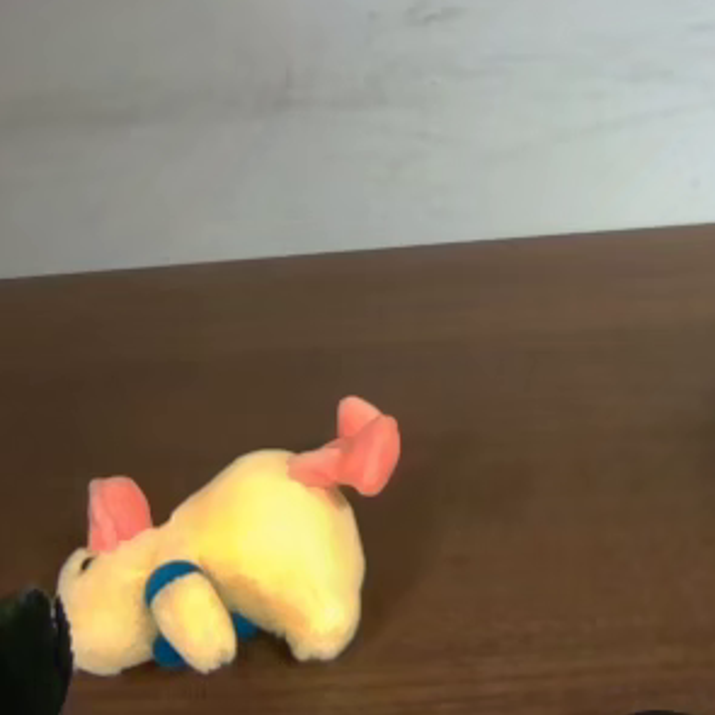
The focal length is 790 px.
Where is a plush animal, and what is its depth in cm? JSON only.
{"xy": [250, 565], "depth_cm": 28.3}
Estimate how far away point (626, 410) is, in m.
0.411
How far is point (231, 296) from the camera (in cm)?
58.2
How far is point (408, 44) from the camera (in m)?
0.550
